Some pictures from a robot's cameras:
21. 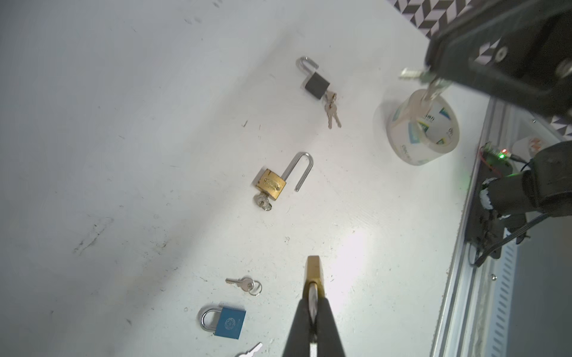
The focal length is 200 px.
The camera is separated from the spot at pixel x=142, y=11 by 26 centimeters.
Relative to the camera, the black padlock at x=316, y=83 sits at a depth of 31 centimeters.
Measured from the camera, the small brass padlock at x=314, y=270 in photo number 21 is 10 centimeters away.
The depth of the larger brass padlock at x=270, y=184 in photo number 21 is 25 centimeters.
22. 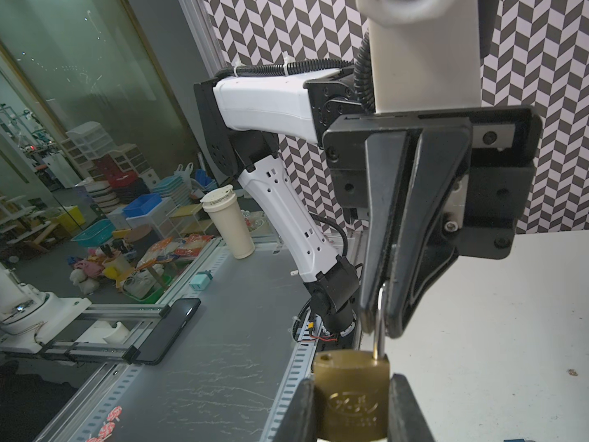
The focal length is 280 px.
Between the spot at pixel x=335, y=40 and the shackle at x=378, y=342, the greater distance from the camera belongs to the spot at pixel x=335, y=40.
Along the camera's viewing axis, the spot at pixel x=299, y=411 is 7 centimeters out.
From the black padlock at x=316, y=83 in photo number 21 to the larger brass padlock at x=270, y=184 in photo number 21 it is 17 centimeters.
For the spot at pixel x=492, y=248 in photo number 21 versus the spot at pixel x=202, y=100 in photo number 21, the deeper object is the spot at pixel x=492, y=248 in photo number 21.
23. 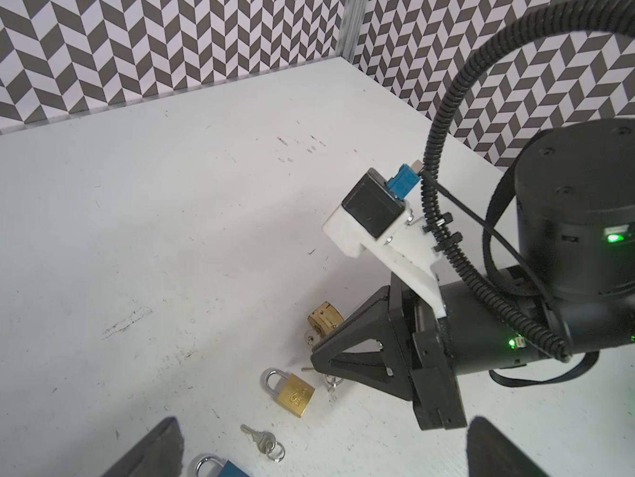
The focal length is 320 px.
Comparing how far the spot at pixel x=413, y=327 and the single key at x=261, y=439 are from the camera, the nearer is the spot at pixel x=413, y=327.
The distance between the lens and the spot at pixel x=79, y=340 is 26 centimeters.
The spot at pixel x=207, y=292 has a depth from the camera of 31 centimeters.
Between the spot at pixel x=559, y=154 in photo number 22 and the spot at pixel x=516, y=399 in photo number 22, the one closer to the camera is the spot at pixel x=516, y=399 in photo number 22.
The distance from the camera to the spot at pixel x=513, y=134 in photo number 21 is 45 centimeters.
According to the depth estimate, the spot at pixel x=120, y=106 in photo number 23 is 48 centimeters from the camera.
